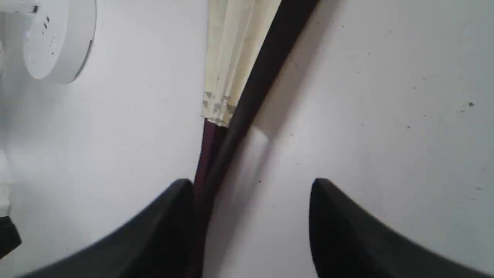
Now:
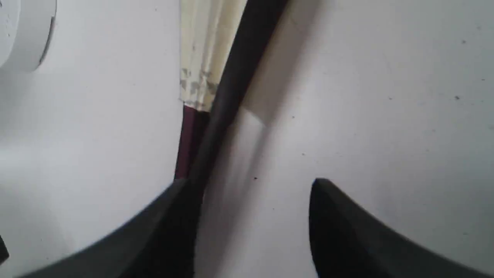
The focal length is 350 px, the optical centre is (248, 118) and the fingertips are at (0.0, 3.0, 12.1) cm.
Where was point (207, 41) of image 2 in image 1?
[229, 73]
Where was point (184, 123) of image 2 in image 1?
[205, 135]
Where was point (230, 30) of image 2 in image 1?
[247, 67]
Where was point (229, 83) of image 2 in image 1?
[245, 106]
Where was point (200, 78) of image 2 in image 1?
[221, 101]
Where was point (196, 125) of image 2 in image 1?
[216, 136]
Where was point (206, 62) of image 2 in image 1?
[227, 89]
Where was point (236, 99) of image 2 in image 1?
[249, 119]
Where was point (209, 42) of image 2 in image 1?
[231, 74]
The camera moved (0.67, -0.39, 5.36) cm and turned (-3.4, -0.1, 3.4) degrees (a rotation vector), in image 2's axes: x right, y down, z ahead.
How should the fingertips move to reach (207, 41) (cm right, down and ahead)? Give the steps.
Match in image 1: (229, 73)
Lens distortion: small
Corrected for the turn = (229, 73) rotated by (3.4, 0.1, -3.4) degrees = (226, 53)
Shift in x = 226 − 207 = 19 px
Pixels from centre = 226 − 248 = -22 px
Depth = (focal length × move right − pixels from centre × move ahead) / shift = (350 × 0.67 − (-22) × 5.36) / 19 = (234.5 − (-117.92)) / 19 = 352.42 / 19 = 18.5 cm
Right of the camera = (x − centre x) × depth / focal length = (207 − 248) × 18.5 / 350 = -2.2 cm
Down from the camera = (y − centre y) × depth / focal length = (41 − 118) × 18.5 / 350 = -4.1 cm
Offset = (right, down, depth) − fingertips = (-2.2, -4.1, 18.5) − (0.0, 3.0, 12.1) = (-2.2, -7.1, 6.4) cm
Would closing now pinch that exact spot? no
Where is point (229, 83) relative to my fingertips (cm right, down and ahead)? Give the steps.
Match in image 1: (245, 106)
Lens distortion: small
Corrected for the turn = (245, 106) rotated by (3.4, 0.1, -3.4) degrees = (244, 85)
Shift in x = 244 − 229 = 15 px
Pixels from centre = 244 − 248 = -4 px
Depth = (focal length × move right − pixels from centre × move ahead) / shift = (350 × 0.67 − (-4) × 5.36) / 15 = (234.5 − (-21.44)) / 15 = 255.94 / 15 = 17.1 cm
Right of the camera = (x − centre x) × depth / focal length = (229 − 248) × 17.1 / 350 = -0.9 cm
Down from the camera = (y − centre y) × depth / focal length = (83 − 118) × 17.1 / 350 = -1.7 cm
Offset = (right, down, depth) − fingertips = (-0.9, -1.7, 17.1) − (0.0, 3.0, 12.1) = (-0.9, -4.7, 5.0) cm
Would closing now pinch that exact spot? no
